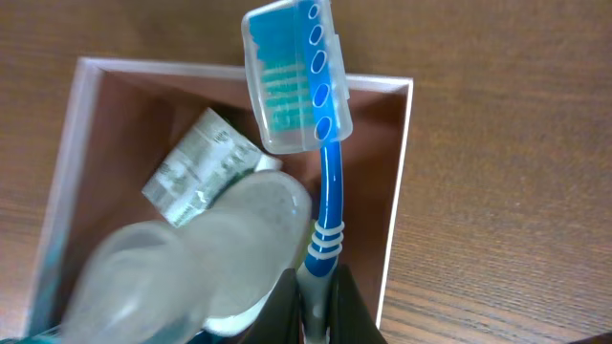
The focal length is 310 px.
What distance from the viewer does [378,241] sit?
0.226 metres

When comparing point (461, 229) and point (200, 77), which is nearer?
point (200, 77)

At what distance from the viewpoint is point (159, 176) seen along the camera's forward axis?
0.770 feet

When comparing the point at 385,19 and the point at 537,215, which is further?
the point at 385,19

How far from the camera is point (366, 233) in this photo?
0.228 m

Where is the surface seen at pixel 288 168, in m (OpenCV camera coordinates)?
(-0.012, -0.002, 0.243)

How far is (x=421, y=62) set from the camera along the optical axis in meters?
0.236

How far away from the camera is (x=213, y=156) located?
22.6cm

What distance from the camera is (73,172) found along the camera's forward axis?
0.615 ft

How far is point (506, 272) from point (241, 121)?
0.728 ft

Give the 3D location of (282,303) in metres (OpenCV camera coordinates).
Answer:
(-0.005, 0.030, 0.071)

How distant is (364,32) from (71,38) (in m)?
0.298

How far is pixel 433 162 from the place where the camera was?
22.5 centimetres

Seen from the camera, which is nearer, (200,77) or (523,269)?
(200,77)

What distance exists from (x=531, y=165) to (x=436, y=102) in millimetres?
77

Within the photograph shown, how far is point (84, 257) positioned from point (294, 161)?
0.512ft

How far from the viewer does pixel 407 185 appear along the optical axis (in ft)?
0.746

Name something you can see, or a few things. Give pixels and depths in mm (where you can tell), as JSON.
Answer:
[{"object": "bottle", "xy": [191, 272]}, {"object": "blue toothbrush", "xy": [325, 206], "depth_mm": 85}, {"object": "foil sachet", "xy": [196, 172], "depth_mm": 227}]
